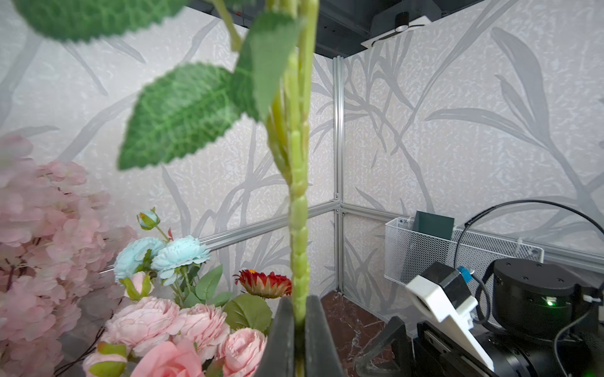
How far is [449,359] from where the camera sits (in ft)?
0.692

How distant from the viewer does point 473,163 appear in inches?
23.46

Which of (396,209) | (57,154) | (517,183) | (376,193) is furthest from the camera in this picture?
(376,193)

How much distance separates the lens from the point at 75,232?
13.14 inches

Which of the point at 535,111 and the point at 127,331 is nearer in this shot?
the point at 127,331

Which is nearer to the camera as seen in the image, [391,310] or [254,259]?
[254,259]

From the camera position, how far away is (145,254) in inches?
12.53

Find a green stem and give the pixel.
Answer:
[299,228]

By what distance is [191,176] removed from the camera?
0.562 meters

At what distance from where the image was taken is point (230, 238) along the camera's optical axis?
24.95 inches

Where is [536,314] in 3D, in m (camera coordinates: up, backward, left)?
(-0.116, -0.204, -0.228)

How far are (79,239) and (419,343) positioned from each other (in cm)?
51.7

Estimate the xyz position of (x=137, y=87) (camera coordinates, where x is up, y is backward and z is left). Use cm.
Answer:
(20.9, -46.9, 36.3)

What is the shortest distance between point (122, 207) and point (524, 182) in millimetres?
962

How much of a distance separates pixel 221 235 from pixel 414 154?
66.4 centimetres

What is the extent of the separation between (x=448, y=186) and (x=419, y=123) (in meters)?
0.208

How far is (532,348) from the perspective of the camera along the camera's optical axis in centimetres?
21.6

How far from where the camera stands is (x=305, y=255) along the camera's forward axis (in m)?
0.075
